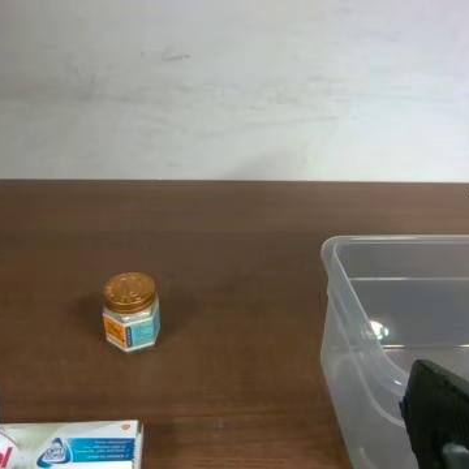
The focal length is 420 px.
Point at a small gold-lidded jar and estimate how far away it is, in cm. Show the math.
Location: (132, 301)
Edge pixels: (131, 272), (131, 351)
Size in the image = 351 − 272 = 79 px
Real size ≈ 6.1 cm
Depth = focal length × real size ÷ size in the image = 420 × 6.1 ÷ 79 = 32.4 cm
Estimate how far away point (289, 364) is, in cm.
32.7
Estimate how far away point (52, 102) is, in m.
0.582
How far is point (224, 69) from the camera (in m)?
0.563
